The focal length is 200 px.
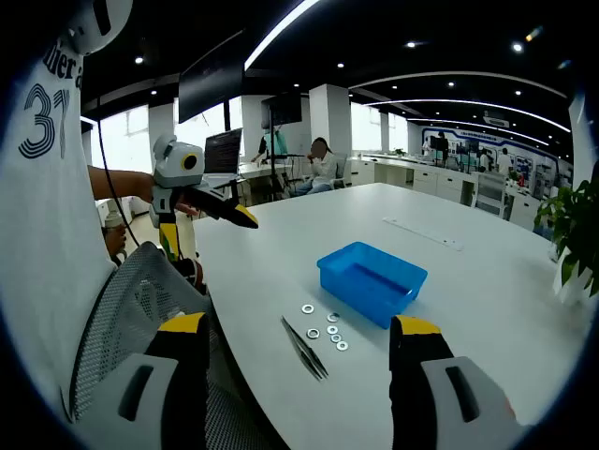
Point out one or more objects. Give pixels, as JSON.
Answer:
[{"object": "mesh chair", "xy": [140, 299]}]

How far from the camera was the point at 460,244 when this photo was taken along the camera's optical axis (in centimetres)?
45.0

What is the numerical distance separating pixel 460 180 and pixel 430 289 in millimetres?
2393

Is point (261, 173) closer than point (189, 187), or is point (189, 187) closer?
point (189, 187)

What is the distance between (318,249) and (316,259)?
4.2 centimetres

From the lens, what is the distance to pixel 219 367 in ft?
0.701

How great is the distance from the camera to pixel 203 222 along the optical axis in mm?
693

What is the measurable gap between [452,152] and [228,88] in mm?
5681

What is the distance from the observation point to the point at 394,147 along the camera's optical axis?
534.8cm

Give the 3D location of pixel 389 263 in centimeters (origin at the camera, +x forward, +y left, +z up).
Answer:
(34.6, -16.9, -6.5)

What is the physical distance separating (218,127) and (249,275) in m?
4.104

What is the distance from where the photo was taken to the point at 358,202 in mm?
849

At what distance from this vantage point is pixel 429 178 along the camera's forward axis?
7.181ft

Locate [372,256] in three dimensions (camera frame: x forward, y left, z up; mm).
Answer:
(378, -143, -54)

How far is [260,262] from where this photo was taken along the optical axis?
17.40 inches

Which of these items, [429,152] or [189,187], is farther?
[429,152]

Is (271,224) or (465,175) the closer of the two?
(271,224)

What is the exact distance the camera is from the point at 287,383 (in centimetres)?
18.4
